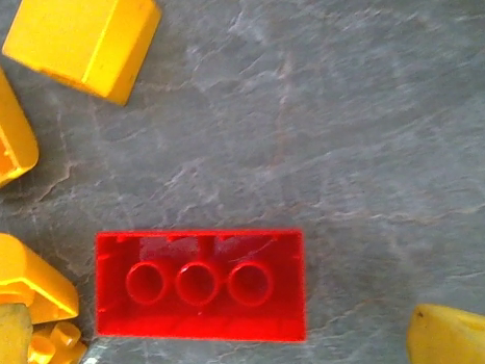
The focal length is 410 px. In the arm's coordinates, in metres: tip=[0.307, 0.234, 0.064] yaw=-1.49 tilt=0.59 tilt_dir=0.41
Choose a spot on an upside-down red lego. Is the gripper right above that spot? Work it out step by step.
Upside-down red lego: at (200, 284)
Going straight down, the gripper lands at: (239, 299)
Gap right in the picture ~ -0.013 m
Gap up in the picture ~ 0.004 m
Picture right, in the arm's axes = (cos(yaw), sin(yaw)) = (cos(-1.49), sin(-1.49)) = (0.081, -0.997)
Picture up, in the arm's axes = (-sin(yaw), cos(yaw)) = (0.997, 0.081)
Move = gap right * picture right + gap up * picture up = -0.013 * (0.081, -0.997) + 0.004 * (0.997, 0.081) = (0.003, 0.013) m
Goal = tip + move = (0.307, 0.234) + (0.003, 0.013) = (0.310, 0.247) m
Length of the move = sqrt(0.003**2 + 0.013**2) = 0.013 m
Lined up (within 0.02 m)? 0.013 < 0.02, so yes
